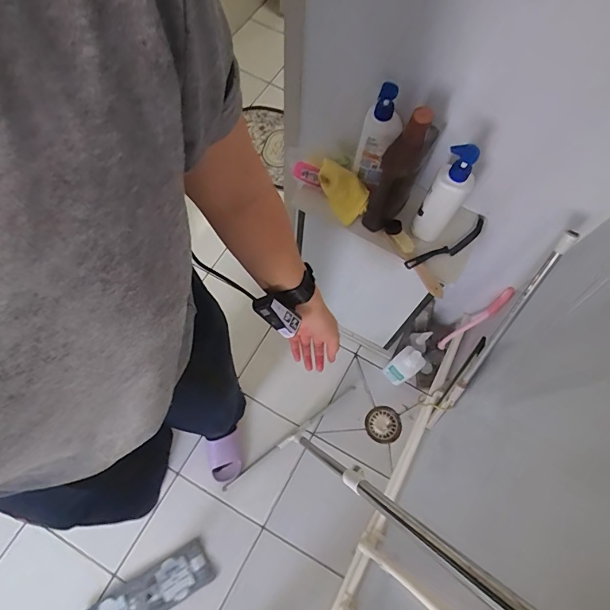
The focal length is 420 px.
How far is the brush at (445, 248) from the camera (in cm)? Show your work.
Edge pixels: (406, 268), (484, 219)
True span across the line of sight ≈ 19.5 cm
Span in the image = √((484 − 406)² + (268 − 219)²) = 92 px
Depth = focal length × true span ÷ span in the image = 420 × 19.5 ÷ 92 = 89.0 cm
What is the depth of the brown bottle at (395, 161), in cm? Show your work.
Edge pixels: (429, 108), (369, 231)
True span across the line of sight ≈ 25.9 cm
Span in the image = √((429 − 369)² + (231 − 108)²) = 137 px
Depth = focal length × true span ÷ span in the image = 420 × 25.9 ÷ 137 = 79.4 cm
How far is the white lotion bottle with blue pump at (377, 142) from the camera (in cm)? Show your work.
Edge pixels: (398, 88), (357, 175)
True span across the line of sight ≈ 19.2 cm
Span in the image = √((398 − 357)² + (175 − 88)²) = 96 px
Depth = focal length × true span ÷ span in the image = 420 × 19.2 ÷ 96 = 84.0 cm
